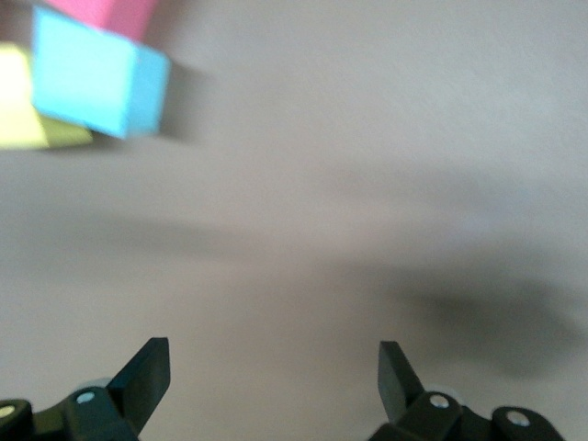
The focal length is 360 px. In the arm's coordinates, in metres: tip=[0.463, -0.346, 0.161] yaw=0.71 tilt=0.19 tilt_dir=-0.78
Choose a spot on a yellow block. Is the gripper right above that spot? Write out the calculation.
Yellow block: pixel (25, 129)
Going straight down, the gripper lands at: (282, 242)
Offset right in the image ≈ -0.167 m
Offset up in the image ≈ 0.105 m
Image right, in the arm's axes = (cos(yaw), sin(yaw)) = (cos(0.71), sin(0.71)) = (0.758, 0.652)
Image up, in the arm's axes = (-sin(yaw), cos(yaw)) = (-0.652, 0.758)
Move = offset right × image right + offset up × image up = -0.167 × (0.758, 0.652) + 0.105 × (-0.652, 0.758) = (-0.195, -0.029) m
Target = tip + move = (0.463, -0.346) + (-0.195, -0.029) = (0.268, -0.375) m
Distance to move = √((-0.195)² + (-0.029)²) = 0.197 m
Lined up (within 0.02 m)? 0.197 ≥ 0.02, so no
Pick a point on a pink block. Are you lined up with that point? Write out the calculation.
Pink block: pixel (125, 17)
Going straight down, the gripper lands at: (282, 242)
Offset right in the image ≈ -0.102 m
Offset up in the image ≈ 0.177 m
Image right, in the arm's axes = (cos(yaw), sin(yaw)) = (cos(0.71), sin(0.71)) = (0.758, 0.652)
Image up, in the arm's axes = (-sin(yaw), cos(yaw)) = (-0.652, 0.758)
Move = offset right × image right + offset up × image up = -0.102 × (0.758, 0.652) + 0.177 × (-0.652, 0.758) = (-0.193, 0.068) m
Target = tip + move = (0.463, -0.346) + (-0.193, 0.068) = (0.270, -0.278) m
Distance to move = √((-0.193)² + 0.068²) = 0.205 m
Lined up (within 0.02 m)? 0.205 ≥ 0.02, so no
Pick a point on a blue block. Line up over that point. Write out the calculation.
Blue block: pixel (101, 82)
Going straight down, the gripper lands at: (282, 242)
Offset right in the image ≈ -0.110 m
Offset up in the image ≈ 0.133 m
Image right, in the arm's axes = (cos(yaw), sin(yaw)) = (cos(0.71), sin(0.71)) = (0.758, 0.652)
Image up, in the arm's axes = (-sin(yaw), cos(yaw)) = (-0.652, 0.758)
Move = offset right × image right + offset up × image up = -0.110 × (0.758, 0.652) + 0.133 × (-0.652, 0.758) = (-0.170, 0.029) m
Target = tip + move = (0.463, -0.346) + (-0.170, 0.029) = (0.293, -0.317) m
Distance to move = √((-0.170)² + 0.029²) = 0.172 m
Already lined up (within 0.02 m)? 0.172 ≥ 0.02, so no
